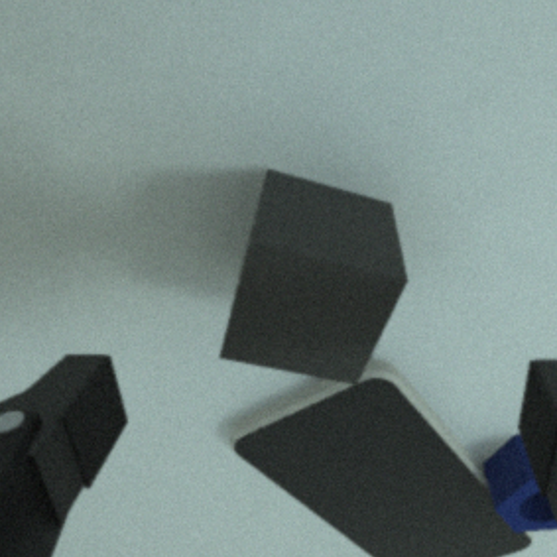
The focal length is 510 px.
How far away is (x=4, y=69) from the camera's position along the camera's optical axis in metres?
0.131

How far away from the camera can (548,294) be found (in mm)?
158

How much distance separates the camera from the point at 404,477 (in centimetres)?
21.0

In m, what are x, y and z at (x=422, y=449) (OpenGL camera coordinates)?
(0.058, -0.067, -0.198)

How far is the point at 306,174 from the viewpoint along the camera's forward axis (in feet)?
0.459

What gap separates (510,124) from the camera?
0.125m

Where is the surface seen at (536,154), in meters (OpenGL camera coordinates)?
(0.072, 0.034, -0.129)

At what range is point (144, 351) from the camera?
0.613 feet

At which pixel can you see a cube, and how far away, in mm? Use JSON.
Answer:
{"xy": [315, 280], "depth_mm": 116}

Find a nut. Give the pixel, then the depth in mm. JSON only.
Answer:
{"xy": [514, 487], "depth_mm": 193}

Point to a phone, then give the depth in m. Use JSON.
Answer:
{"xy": [380, 473], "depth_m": 0.209}

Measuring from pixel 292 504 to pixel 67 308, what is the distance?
0.136 m

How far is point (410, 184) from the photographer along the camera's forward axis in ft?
0.455

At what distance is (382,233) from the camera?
12.8 cm
